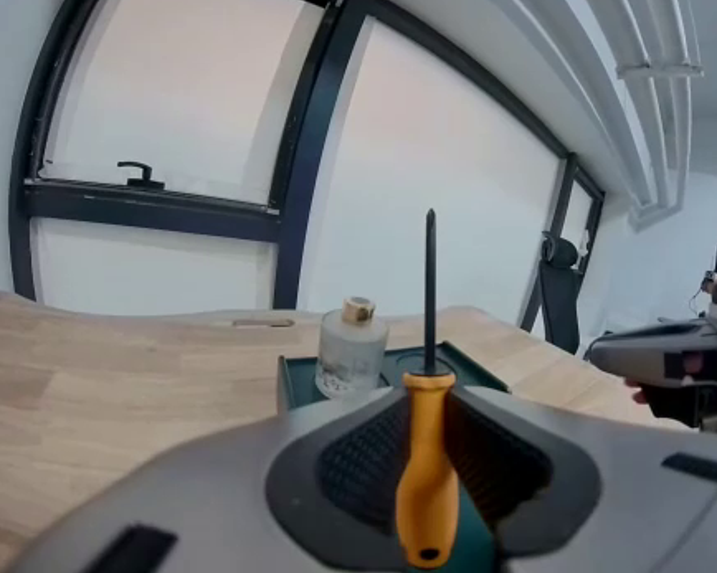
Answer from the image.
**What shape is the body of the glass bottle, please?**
Roughly cylindrical

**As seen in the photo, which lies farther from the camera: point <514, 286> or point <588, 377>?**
Point <514, 286>.

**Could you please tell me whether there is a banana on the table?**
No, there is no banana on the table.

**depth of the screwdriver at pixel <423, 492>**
~9.8 centimeters.

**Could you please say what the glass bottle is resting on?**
A dark green tray

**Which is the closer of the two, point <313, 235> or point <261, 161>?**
Point <261, 161>.

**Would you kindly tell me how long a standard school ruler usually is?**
About 30 centimetres

